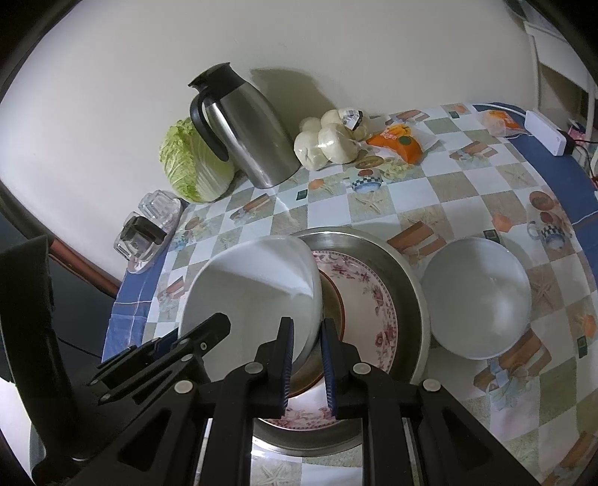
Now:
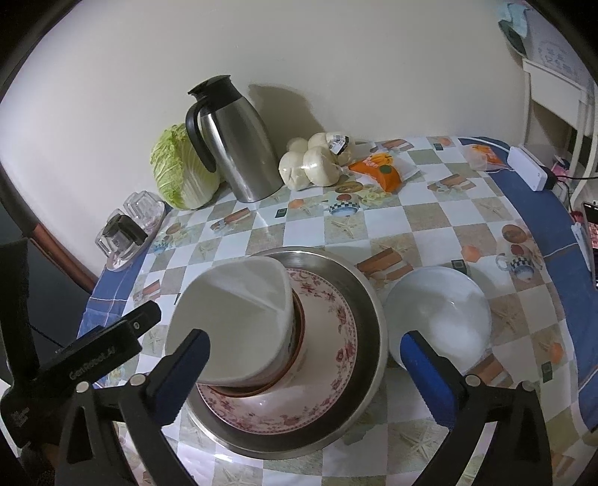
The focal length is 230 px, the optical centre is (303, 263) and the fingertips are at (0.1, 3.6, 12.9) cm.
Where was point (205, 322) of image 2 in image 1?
[224, 309]
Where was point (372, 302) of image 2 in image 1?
[410, 279]
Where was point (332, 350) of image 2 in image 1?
[370, 335]
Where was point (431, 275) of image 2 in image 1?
[467, 247]
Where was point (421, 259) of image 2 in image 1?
[453, 231]
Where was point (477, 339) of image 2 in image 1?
[517, 314]
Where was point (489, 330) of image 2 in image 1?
[528, 304]
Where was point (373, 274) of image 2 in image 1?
[405, 250]
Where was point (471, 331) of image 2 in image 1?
[511, 305]
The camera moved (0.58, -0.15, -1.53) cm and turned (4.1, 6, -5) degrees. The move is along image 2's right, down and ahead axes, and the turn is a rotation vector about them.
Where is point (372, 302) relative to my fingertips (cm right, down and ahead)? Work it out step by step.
In image 1: (410, 279)
Lens distortion: small
Without the rotation = (410, 279) rotated by (-4.1, -6, 5) degrees = (380, 303)
Disparity in x = 380 - 372 = 8 px, too small to triangulate
Estimated depth ≈ 20.3 cm
Right of the camera ≈ 6.4 cm
Down from the camera ≈ 3.6 cm
Offset = (right, down, depth) - fingertips = (6.4, 3.6, 20.3) - (0.1, 3.6, 12.9) = (6.3, 0.0, 7.4) cm
Between the fingers? no
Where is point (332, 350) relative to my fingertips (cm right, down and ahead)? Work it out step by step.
In image 1: (370, 335)
Lens distortion: small
Without the rotation = (370, 335) rotated by (-4.1, -6, 5) degrees = (339, 356)
Disparity in x = 339 - 332 = 7 px, too small to triangulate
Estimated depth ≈ 21.4 cm
Right of the camera ≈ 2.9 cm
Down from the camera ≈ 8.5 cm
Offset = (right, down, depth) - fingertips = (2.9, 8.5, 21.4) - (0.1, 3.6, 12.9) = (2.8, 4.9, 8.5) cm
Between the fingers? no
